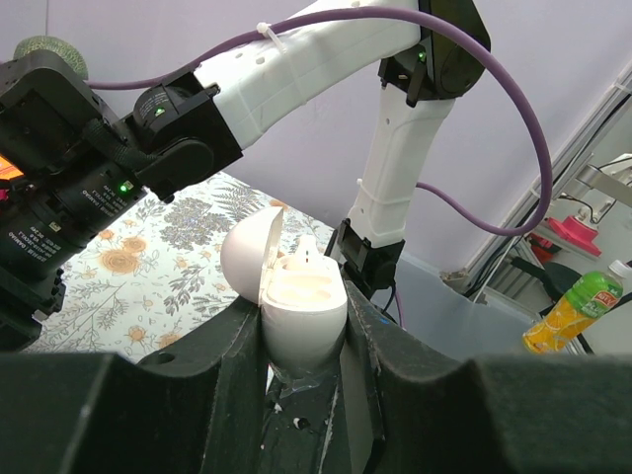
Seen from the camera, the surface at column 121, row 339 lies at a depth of 15.7 inches.
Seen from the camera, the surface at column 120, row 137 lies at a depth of 10.4 inches.
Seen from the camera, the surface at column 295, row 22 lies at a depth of 11.4 inches.
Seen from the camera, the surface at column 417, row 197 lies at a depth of 31.3 inches.
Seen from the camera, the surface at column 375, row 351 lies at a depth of 3.2 inches.
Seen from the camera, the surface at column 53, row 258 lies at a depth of 10.7 inches.
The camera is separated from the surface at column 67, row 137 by 9.7 inches.
